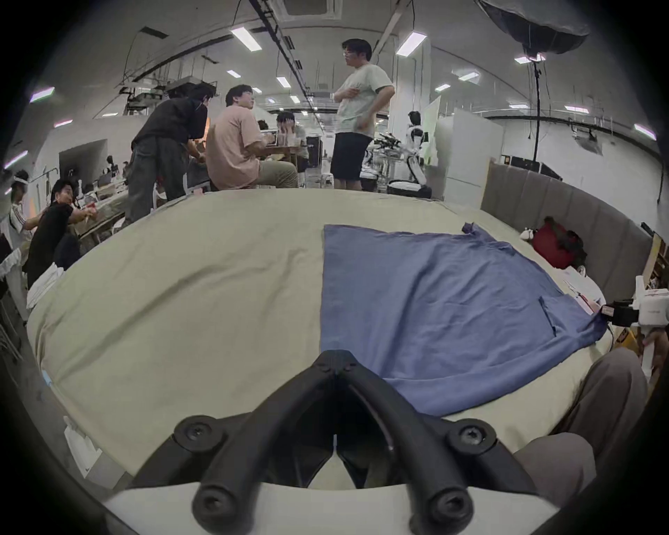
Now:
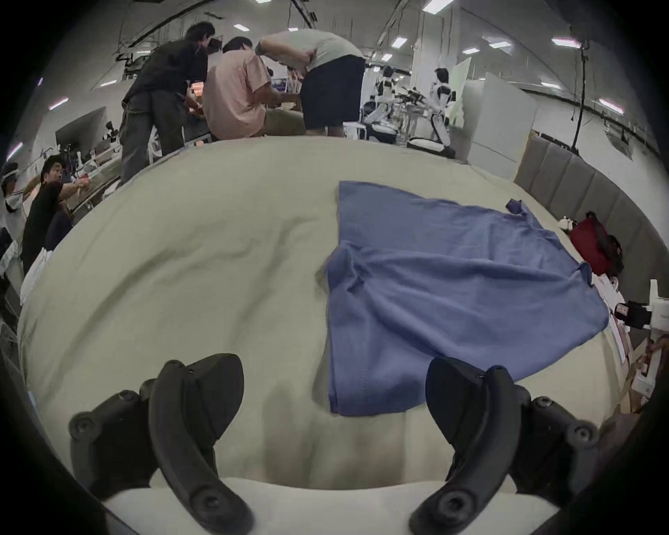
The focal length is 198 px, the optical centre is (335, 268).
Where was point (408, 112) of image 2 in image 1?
[387, 156]
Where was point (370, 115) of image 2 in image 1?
hidden
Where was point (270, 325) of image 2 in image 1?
[287, 300]
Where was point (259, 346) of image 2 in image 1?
[281, 309]
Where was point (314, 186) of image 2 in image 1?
[306, 229]
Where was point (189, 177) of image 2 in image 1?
[206, 220]
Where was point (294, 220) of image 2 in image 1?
[295, 250]
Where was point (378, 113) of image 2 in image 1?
hidden
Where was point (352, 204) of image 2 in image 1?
[332, 241]
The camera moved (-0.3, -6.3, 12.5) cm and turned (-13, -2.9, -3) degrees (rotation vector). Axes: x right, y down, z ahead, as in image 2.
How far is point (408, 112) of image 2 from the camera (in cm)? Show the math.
Match in image 1: (387, 156)
Lens distortion: too large to triangulate
Estimated depth ≈ 259.8 cm
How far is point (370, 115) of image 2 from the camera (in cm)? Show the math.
Match in image 1: hidden, so can't triangulate
Estimated depth ≈ 277.6 cm
